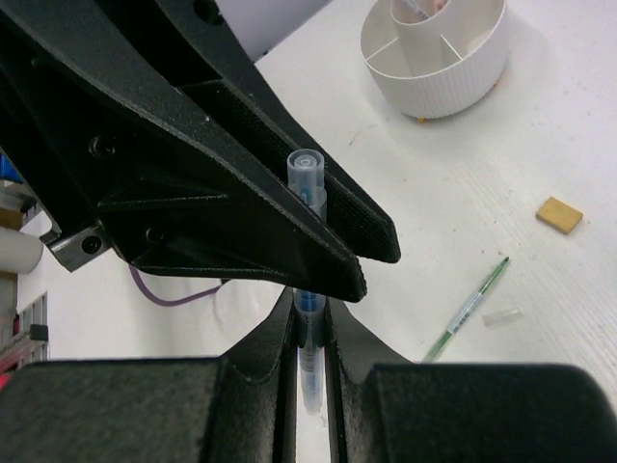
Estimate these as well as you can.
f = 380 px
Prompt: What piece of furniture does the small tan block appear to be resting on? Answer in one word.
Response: Table

Prompt: Camera distance of the spot at (545,101)? Spell it out.
Response: forty centimetres

Prompt: Does the camera see the spot at (596,101) at a greater distance than the spot at (31,40)? (yes/no)
Response: yes

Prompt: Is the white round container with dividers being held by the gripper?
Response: No, it isn't

Prompt: Where along the depth axis is the spot at (404,331), counting from the camera? Spell it out.
Response: thirty-nine centimetres

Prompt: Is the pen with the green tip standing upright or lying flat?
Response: Lying flat

Prompt: Can you tell if the green pen near (469,307) is closer to the camera than the spot at (333,204)? (yes/no)
Response: no

